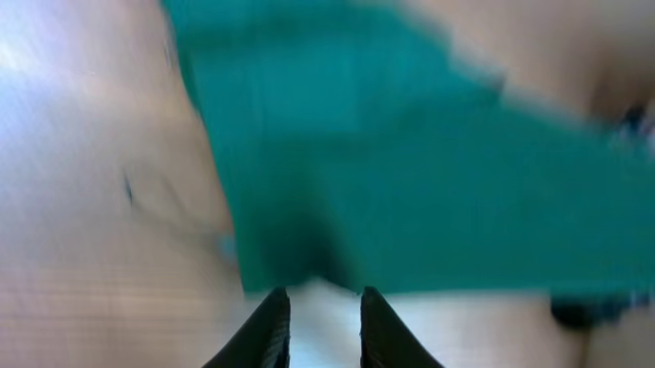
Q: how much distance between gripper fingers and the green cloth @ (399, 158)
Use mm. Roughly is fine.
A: 256 millimeters
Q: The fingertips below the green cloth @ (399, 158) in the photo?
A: yes
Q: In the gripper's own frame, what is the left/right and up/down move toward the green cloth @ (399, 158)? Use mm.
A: right 72 millimeters, down 51 millimeters
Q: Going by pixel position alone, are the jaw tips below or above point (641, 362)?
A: above
